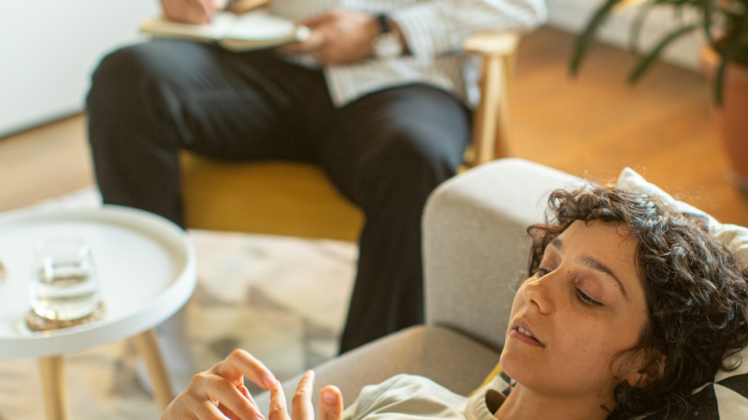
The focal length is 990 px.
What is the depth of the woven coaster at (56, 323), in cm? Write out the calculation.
Edge pixels: (26, 321), (106, 310)
Real size ≈ 12.9 cm
Apparent size = √((106 - 26)² + (321 - 310)²) = 81 px
Depth = focal length × real size / apparent size = 990 × 12.9 / 81 = 157.7 cm
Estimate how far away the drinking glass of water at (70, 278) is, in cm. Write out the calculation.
Edge pixels: (66, 237), (66, 326)
Real size ≈ 14.2 cm
Apparent size = 326 - 237 = 89 px
Depth = focal length × real size / apparent size = 990 × 14.2 / 89 = 158.0 cm
